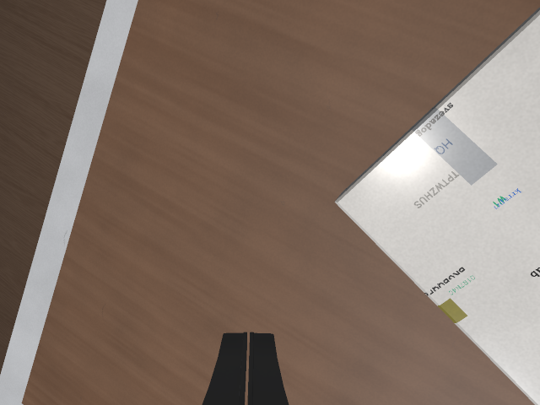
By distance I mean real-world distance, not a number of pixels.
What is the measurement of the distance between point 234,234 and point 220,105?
54 millimetres

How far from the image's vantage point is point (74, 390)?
0.190 metres

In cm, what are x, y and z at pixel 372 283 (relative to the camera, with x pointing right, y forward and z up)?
(3.9, 13.3, -3.1)

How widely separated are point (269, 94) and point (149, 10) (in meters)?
0.063

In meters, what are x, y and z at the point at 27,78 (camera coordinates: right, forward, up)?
(-0.844, 1.177, 0.432)

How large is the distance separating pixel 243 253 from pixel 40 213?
1.394 metres

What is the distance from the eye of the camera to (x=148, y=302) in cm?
16.5

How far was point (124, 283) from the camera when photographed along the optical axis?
168 mm

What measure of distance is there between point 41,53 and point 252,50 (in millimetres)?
1342

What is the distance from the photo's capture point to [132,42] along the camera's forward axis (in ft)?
0.481

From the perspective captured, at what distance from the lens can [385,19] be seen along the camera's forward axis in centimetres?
11.8

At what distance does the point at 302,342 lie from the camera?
0.475 feet

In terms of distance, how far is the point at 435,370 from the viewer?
0.131m

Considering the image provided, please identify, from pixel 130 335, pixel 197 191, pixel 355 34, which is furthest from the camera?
pixel 130 335

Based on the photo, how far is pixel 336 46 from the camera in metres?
0.123

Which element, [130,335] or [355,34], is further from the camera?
[130,335]

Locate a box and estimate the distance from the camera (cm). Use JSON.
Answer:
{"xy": [516, 204], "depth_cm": 9.3}
